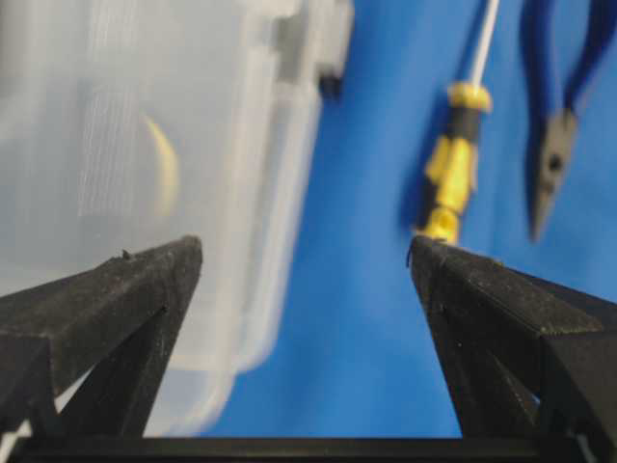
* **the spot at pixel <201, 210> observed depth (centimetres):** 31.6
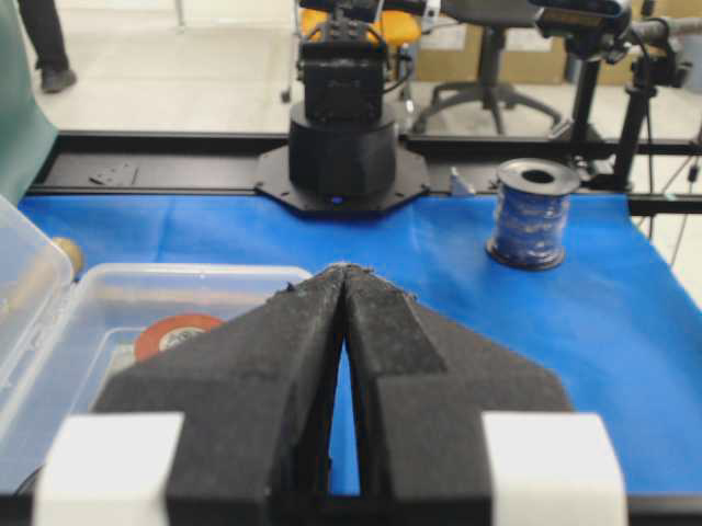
* **the spot at pixel <445, 423> observed depth (centimetres):** 8.5
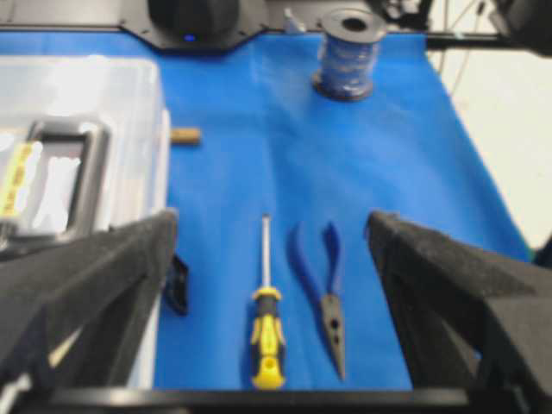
* **the spot at pixel <195, 141> observed depth (centimetres):** 52.3
